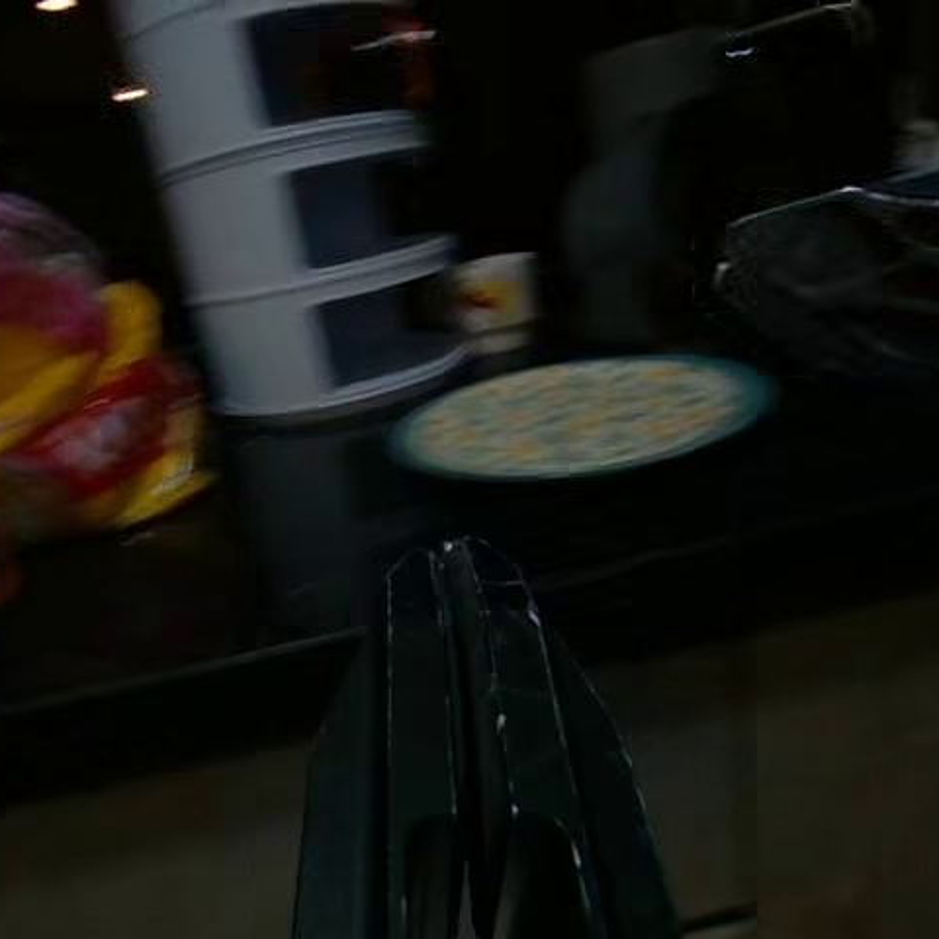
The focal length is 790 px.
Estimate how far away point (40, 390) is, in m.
0.46
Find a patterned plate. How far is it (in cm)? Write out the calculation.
Pixel: (605, 415)
Edge pixels: (392, 442), (771, 395)
Size in the image = √((771 - 392)² + (442 - 395)²) = 382 px
Actual size ≈ 21.5 cm
Depth = focal length × actual size / size in the image = 790 × 21.5 / 382 = 44.5 cm
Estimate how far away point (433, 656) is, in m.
0.08
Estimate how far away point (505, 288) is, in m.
0.73
